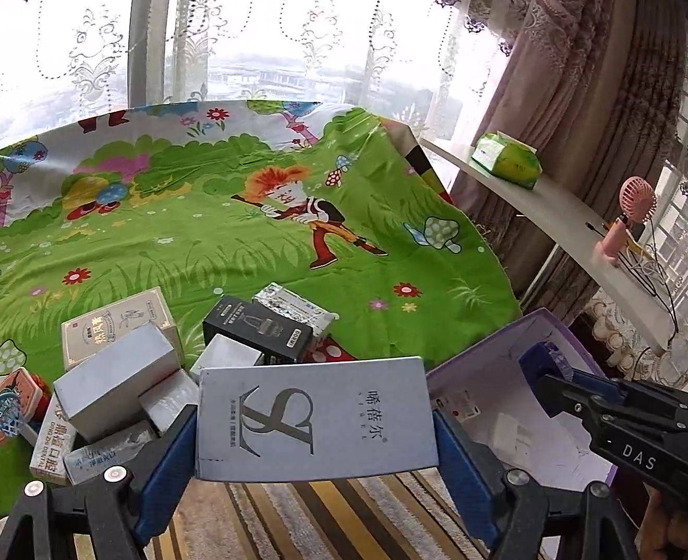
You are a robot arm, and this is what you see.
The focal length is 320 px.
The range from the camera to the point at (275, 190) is 512 mm.
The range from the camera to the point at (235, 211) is 453 mm.
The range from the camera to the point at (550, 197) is 668 mm.
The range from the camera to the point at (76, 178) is 390 mm.
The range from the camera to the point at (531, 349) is 192 mm.
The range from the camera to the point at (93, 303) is 267 mm.
